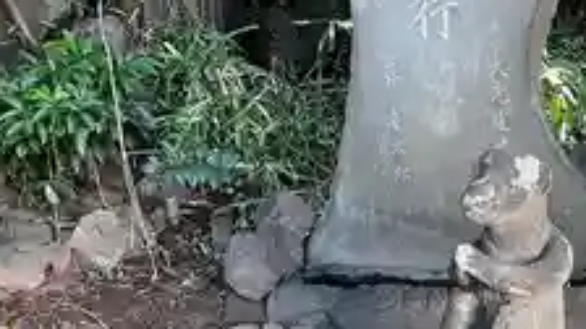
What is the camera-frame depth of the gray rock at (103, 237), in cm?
497.3
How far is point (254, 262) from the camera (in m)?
4.762
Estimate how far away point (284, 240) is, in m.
4.840
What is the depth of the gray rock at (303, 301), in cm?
468.4
